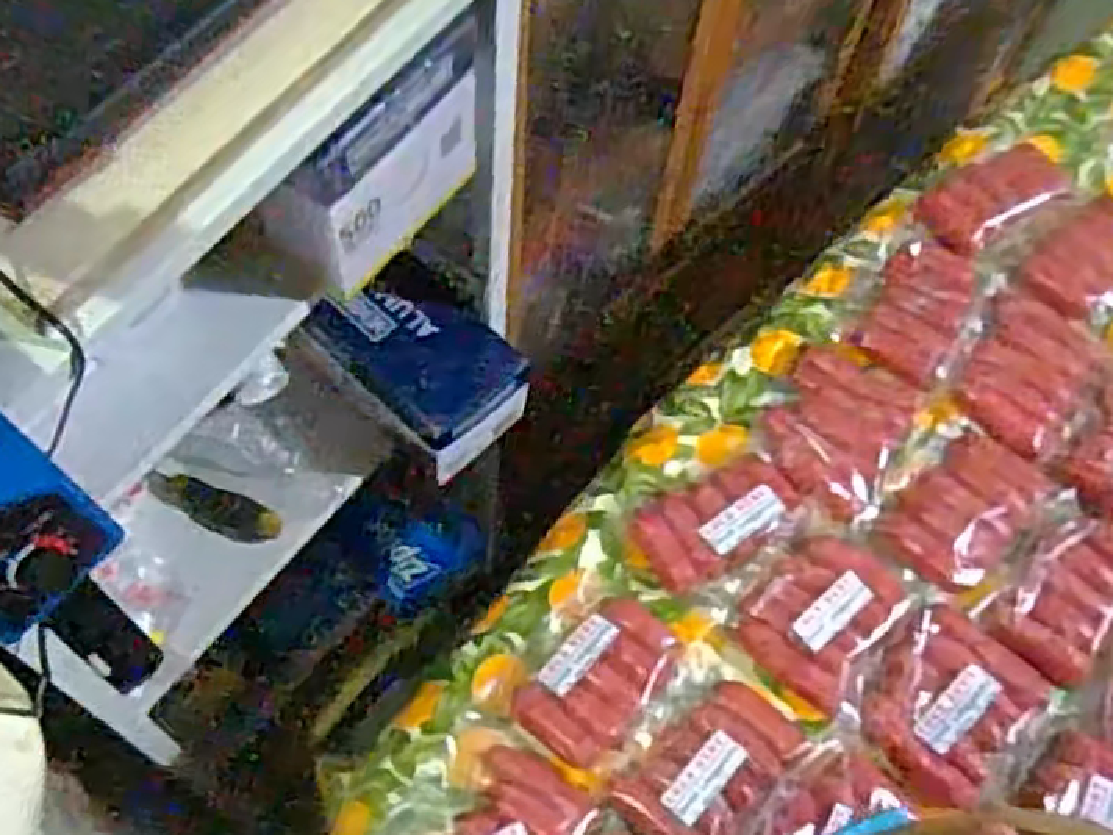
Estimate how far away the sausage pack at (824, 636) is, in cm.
84.1
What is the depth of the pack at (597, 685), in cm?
82.3
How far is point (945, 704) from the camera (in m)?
0.80
